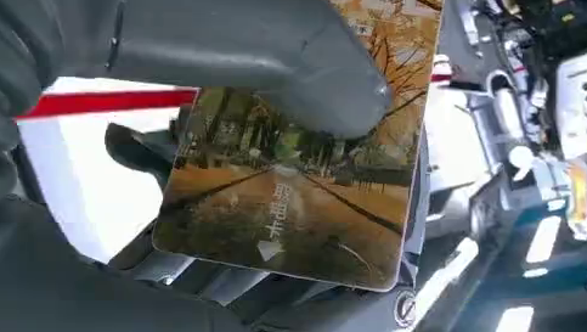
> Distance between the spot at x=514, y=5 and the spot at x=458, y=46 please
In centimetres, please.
That's roughly 133.8 cm.
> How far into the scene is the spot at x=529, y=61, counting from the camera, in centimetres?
It's 182.7 cm away.
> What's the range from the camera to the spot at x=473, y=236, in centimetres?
I'd estimate 473.0 cm.
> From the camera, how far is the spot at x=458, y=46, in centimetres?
I'd estimate 314.8 cm.
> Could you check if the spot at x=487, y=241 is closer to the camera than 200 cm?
nope
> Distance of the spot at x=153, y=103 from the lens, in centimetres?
About 138.0 cm from the camera.
